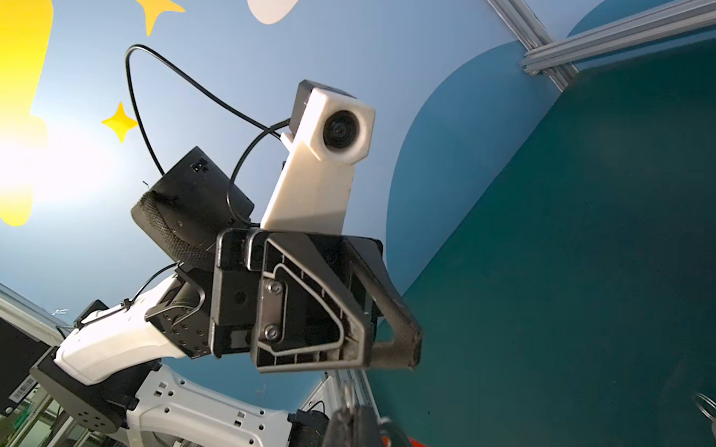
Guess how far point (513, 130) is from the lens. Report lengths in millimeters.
From the lens, point (513, 130) is about 781 millimeters away.
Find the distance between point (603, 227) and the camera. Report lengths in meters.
In camera coordinates, point (603, 227) has a depth of 0.474 meters.
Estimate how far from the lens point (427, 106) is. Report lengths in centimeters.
From the viewpoint of this photo, point (427, 106) is 74.5 centimeters away.
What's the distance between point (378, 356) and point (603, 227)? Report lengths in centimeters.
distance from point (378, 356) to point (603, 227) is roughly 45.3 centimeters
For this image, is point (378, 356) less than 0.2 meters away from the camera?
Yes.
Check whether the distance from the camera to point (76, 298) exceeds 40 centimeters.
Yes.
